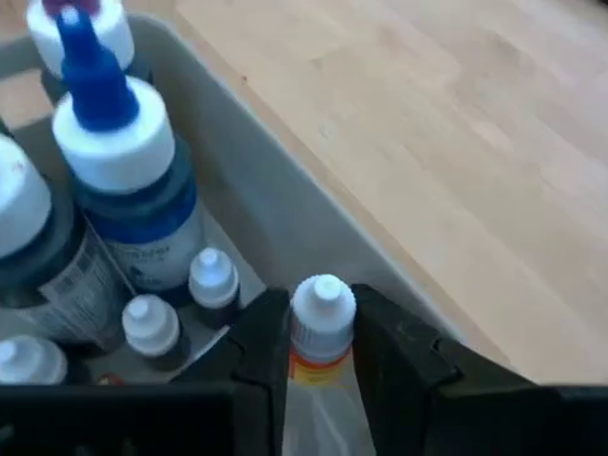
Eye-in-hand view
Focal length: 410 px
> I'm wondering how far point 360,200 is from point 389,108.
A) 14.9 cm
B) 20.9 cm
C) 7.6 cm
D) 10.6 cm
C)
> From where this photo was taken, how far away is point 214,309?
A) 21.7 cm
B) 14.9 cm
B)
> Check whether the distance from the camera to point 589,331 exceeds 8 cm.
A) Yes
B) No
A)
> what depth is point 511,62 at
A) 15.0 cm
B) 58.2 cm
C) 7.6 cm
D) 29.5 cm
D)
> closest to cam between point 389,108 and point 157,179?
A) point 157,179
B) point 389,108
A)
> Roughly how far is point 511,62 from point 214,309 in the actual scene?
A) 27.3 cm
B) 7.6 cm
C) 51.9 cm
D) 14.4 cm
A)
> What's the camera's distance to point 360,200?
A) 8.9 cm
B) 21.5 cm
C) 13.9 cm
B)
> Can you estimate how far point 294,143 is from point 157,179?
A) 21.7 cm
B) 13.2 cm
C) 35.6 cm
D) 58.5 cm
B)
